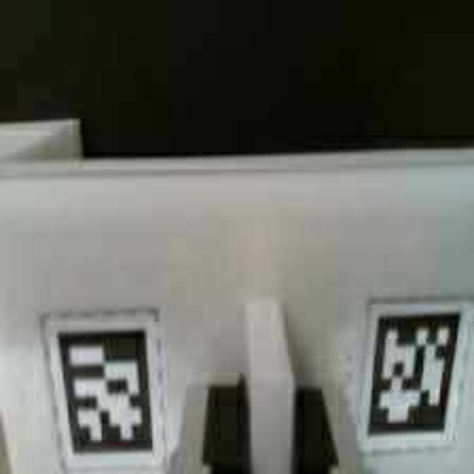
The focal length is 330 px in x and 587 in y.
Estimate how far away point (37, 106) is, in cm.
12.7
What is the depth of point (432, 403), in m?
0.117
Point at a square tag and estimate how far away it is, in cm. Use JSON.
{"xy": [104, 367], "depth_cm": 10.9}
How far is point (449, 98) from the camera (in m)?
0.133
